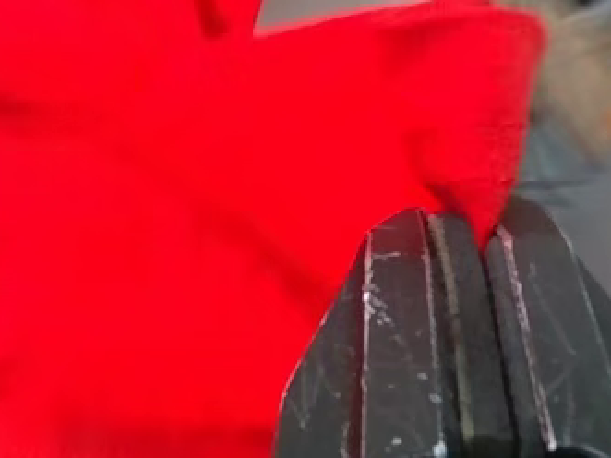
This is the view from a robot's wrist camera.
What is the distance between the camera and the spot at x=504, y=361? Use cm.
The depth is 6.3 cm.

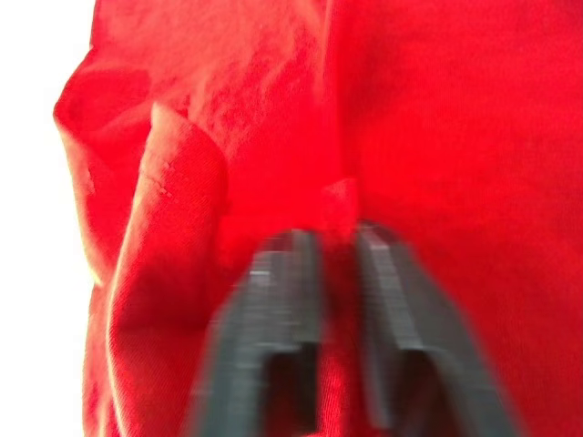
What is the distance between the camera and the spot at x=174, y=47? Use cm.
The depth is 16.1 cm.

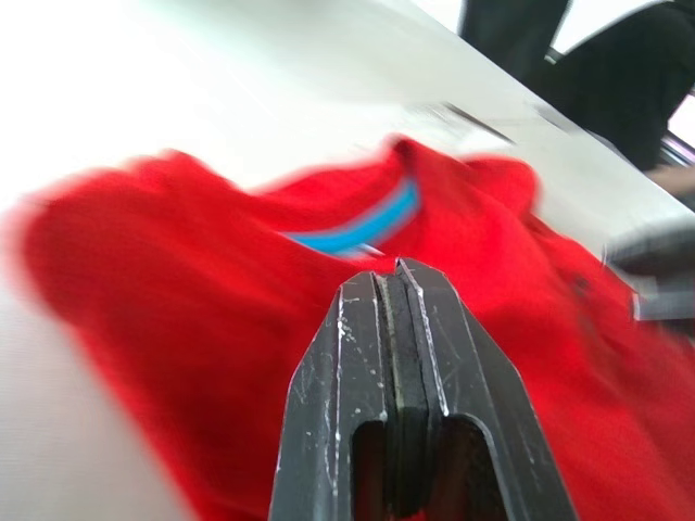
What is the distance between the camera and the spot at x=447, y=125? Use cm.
The depth is 36.1 cm.

